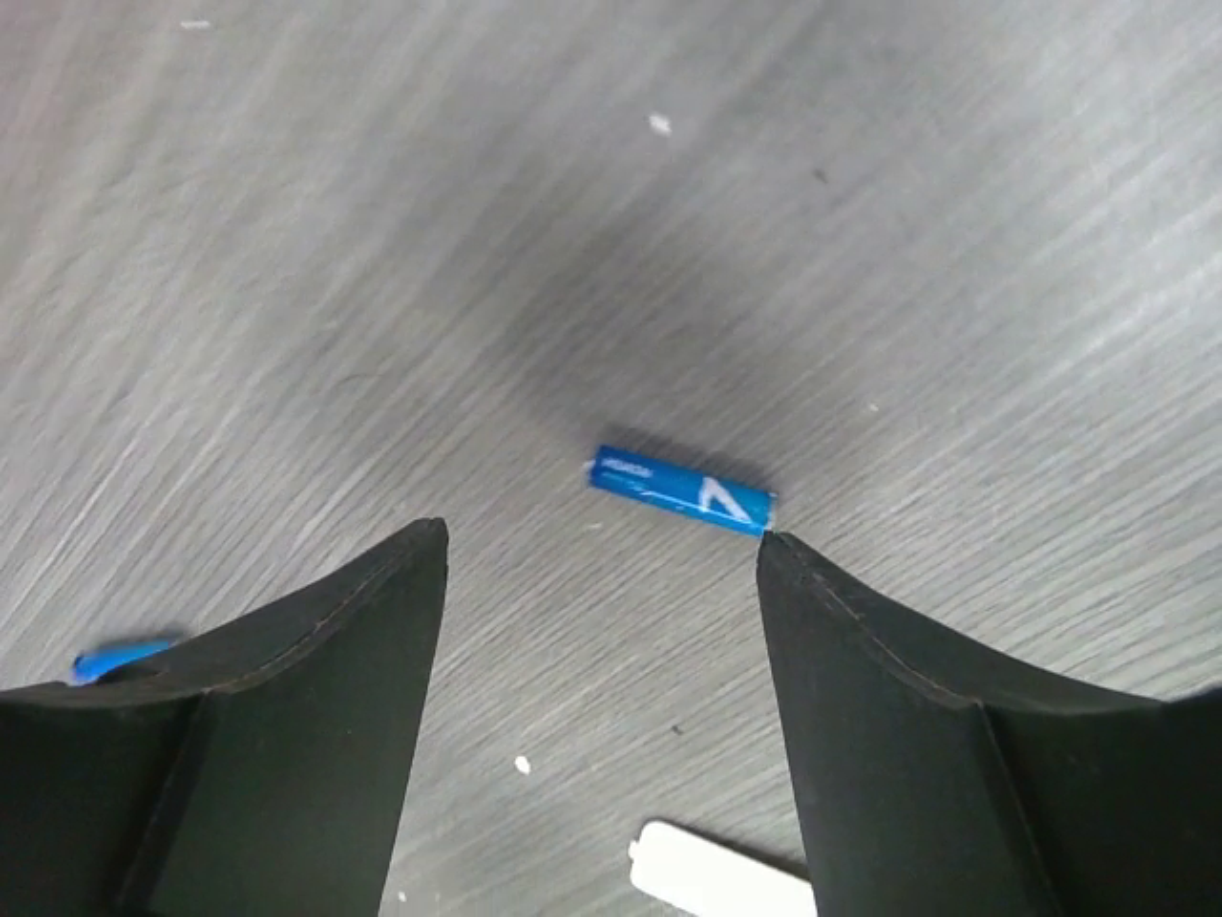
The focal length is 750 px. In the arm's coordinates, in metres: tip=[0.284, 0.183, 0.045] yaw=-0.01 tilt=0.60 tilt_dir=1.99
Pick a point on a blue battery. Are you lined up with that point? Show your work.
Blue battery: at (718, 501)
Spot straight below the gripper: (629, 505)
Error right in the image ≈ 0.021 m
Error up in the image ≈ 0.002 m
Image right, in the arm's axes = (cos(yaw), sin(yaw)) = (cos(-0.01), sin(-0.01)) = (1.000, -0.010)
Image up, in the arm's axes = (-sin(yaw), cos(yaw)) = (0.010, 1.000)
Move = error right × image right + error up × image up = 0.021 × (1.000, -0.010) + 0.002 × (0.010, 1.000) = (0.021, 0.002) m
Target = tip + move = (0.284, 0.183) + (0.021, 0.002) = (0.305, 0.185) m
Distance to move = √(0.021² + 0.002²) = 0.021 m
Lined up (within 0.02 m)? 0.021 ≥ 0.02, so no
